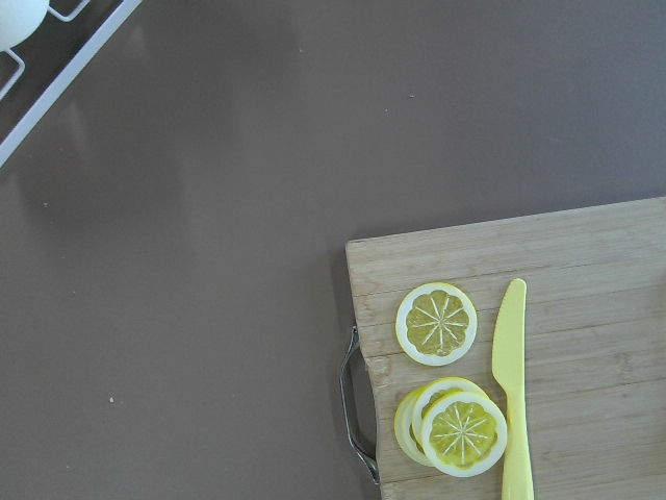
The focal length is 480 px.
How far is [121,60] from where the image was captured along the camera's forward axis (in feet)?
1.192

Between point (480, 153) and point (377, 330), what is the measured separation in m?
0.154

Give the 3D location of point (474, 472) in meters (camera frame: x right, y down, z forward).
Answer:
(0.094, 0.147, 0.325)

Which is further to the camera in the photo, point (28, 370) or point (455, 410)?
point (28, 370)

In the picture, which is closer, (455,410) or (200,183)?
(455,410)

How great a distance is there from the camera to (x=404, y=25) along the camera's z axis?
1.206 ft

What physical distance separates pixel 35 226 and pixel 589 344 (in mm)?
412

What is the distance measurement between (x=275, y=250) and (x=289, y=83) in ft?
0.414

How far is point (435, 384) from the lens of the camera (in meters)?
0.332

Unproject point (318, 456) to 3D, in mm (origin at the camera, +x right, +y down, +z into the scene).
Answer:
(-11, 150, 355)

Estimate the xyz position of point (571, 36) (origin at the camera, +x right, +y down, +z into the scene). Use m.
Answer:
(0.182, -0.165, 0.369)

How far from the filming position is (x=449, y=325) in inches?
13.39

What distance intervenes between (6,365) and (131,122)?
201mm

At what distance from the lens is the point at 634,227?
34.9 cm

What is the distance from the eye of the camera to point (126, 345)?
35.7cm

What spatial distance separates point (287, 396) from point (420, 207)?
17.1 cm

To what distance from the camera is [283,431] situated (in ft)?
1.168

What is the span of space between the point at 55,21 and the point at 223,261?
0.219 m

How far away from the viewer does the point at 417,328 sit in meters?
0.340

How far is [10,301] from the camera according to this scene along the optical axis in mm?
356
